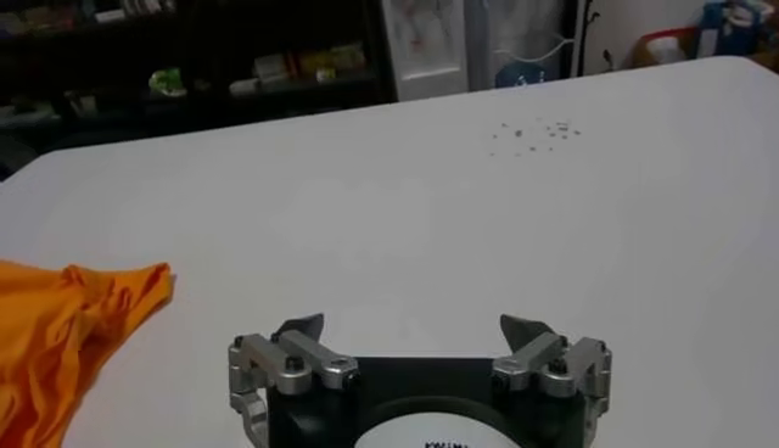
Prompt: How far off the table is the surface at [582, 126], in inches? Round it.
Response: ~0 inches.

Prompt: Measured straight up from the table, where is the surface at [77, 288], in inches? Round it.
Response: ~1 inch.

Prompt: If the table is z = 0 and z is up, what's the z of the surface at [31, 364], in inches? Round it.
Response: ~1 inch.

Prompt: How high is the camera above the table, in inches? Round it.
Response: ~10 inches.

